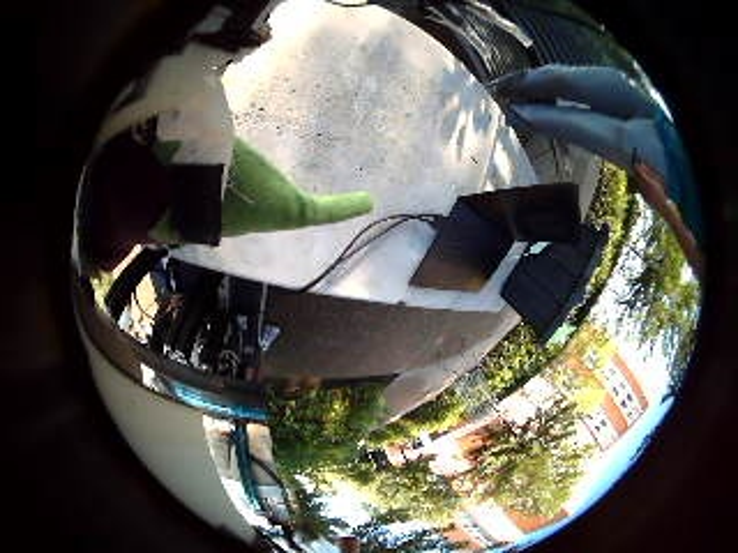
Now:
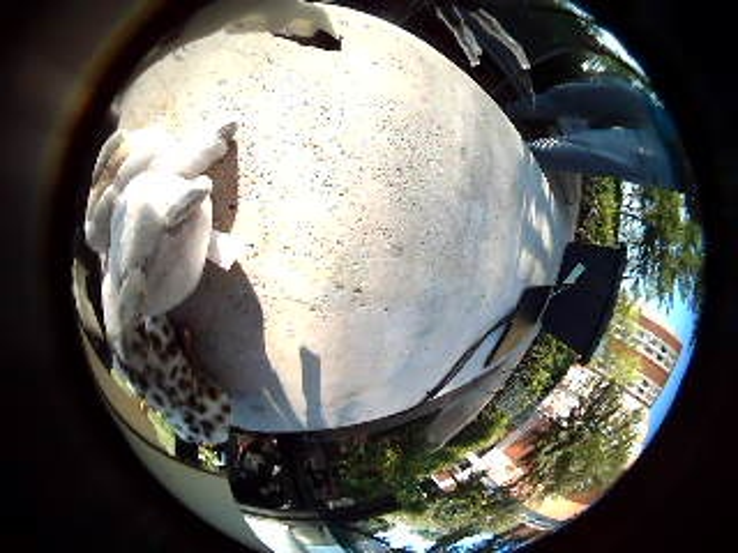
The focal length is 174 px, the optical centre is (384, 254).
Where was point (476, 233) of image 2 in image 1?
[369, 97]
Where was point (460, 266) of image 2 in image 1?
[348, 116]
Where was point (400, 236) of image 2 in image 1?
[296, 82]
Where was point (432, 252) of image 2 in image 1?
[320, 96]
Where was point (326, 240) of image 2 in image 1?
[255, 81]
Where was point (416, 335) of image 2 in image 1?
[302, 164]
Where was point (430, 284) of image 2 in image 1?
[315, 120]
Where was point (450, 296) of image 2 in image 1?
[338, 139]
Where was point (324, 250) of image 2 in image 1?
[252, 85]
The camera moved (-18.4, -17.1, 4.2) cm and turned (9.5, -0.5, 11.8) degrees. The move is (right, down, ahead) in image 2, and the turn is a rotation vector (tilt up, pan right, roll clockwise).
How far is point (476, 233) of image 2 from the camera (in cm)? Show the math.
In image 1: (369, 97)
Lens distortion: too large to triangulate
Depth by eye ≈ 20.5 cm
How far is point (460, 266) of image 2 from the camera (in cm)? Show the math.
In image 1: (348, 116)
Lens distortion: too large to triangulate
Depth by eye ≈ 20.6 cm
